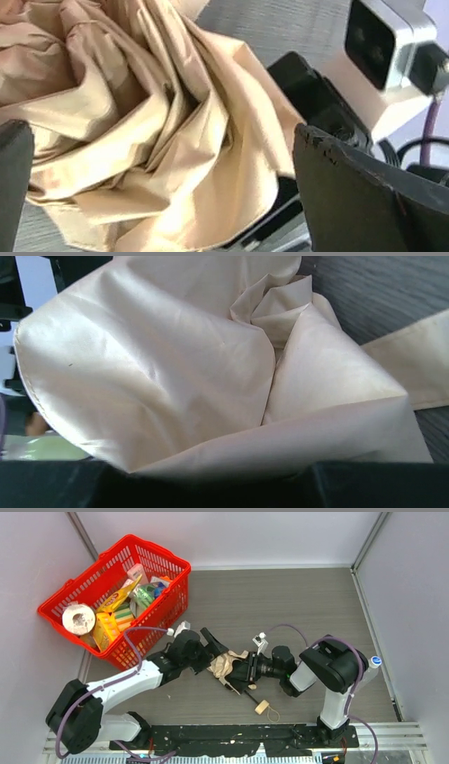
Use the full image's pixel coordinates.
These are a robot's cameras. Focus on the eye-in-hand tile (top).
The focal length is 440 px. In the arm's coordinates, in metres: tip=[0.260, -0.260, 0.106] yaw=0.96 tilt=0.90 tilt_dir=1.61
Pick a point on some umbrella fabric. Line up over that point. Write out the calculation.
Umbrella fabric: pixel (116, 114)
Where the gripper would land: (127, 117)
Error right in the image ~ -0.006 m
Error up in the image ~ 0.003 m
Image right, in the arm's axes = (cos(yaw), sin(yaw)) = (cos(0.96), sin(0.96)) = (0.574, 0.819)
Image up, in the arm's axes = (-sin(yaw), cos(yaw)) = (-0.819, 0.574)
Move = error right * image right + error up * image up = -0.006 * (0.574, 0.819) + 0.003 * (-0.819, 0.574) = (-0.006, -0.003) m
Goal = tip + move = (0.260, -0.260) + (-0.006, -0.003) = (0.254, -0.263) m
Distance to move = sqrt((-0.006)**2 + (-0.003)**2) = 0.007 m
Lined up before the move (within 0.02 m)? 0.007 < 0.02, so yes
